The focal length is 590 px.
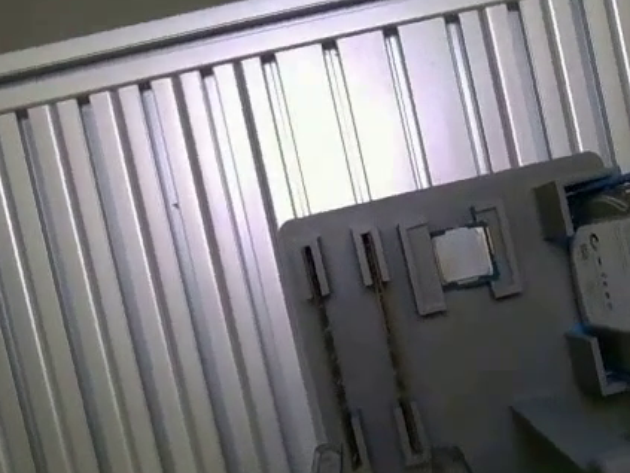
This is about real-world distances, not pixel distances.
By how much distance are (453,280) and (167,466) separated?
216mm

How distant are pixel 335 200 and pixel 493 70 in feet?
0.42

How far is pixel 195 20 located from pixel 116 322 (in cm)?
19.5

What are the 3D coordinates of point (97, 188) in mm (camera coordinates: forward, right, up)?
(382, -137, 30)

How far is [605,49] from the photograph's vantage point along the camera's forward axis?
1.211ft

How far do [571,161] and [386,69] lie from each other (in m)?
0.13

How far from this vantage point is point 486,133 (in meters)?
0.37

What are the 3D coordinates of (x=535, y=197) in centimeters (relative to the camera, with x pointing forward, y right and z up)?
(35.8, 13.6, 2.4)

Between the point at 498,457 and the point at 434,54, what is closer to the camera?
the point at 498,457

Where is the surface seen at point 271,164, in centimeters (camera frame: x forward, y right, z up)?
(37.6, -2.7, 4.5)

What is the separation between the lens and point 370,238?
343mm

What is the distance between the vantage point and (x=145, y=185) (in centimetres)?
37.9

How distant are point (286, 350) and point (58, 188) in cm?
17.6

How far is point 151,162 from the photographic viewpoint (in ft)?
1.25

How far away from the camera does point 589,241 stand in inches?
12.55

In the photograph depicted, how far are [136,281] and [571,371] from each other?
27.8 centimetres

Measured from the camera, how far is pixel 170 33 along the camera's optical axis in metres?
0.38

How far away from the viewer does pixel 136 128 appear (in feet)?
1.25

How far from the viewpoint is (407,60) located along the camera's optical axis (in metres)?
0.37
